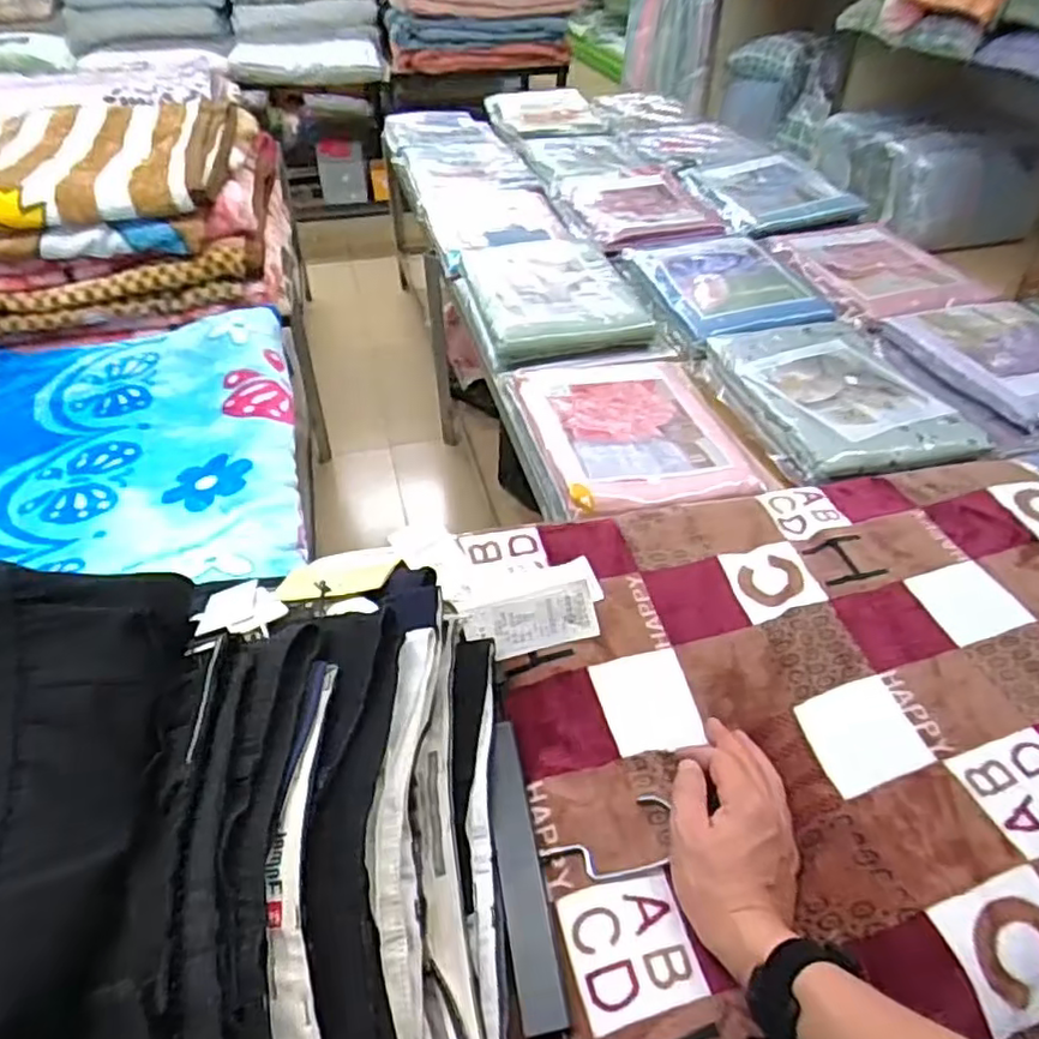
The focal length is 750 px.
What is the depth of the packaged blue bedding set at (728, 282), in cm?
147.5
